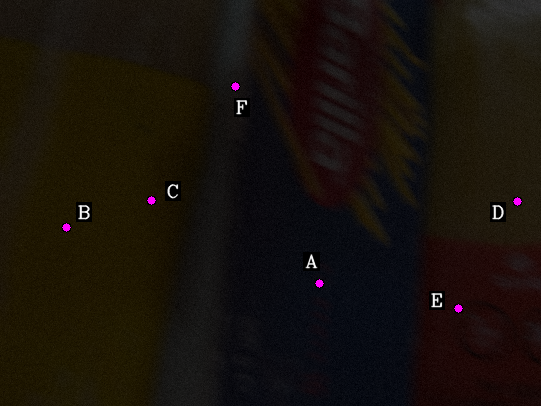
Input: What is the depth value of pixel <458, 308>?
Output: 5.3 inches.
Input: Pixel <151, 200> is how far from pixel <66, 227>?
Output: 1.1 inches.
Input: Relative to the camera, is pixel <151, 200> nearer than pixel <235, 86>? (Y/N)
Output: Y.
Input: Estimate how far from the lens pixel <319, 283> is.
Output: 4.8 inches.
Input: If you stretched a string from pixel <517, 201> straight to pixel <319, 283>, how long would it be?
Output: 3.4 inches.
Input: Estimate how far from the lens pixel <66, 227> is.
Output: 5.4 inches.
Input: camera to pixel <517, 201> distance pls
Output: 5.0 inches.
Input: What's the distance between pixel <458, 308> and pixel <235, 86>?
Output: 5.1 inches.
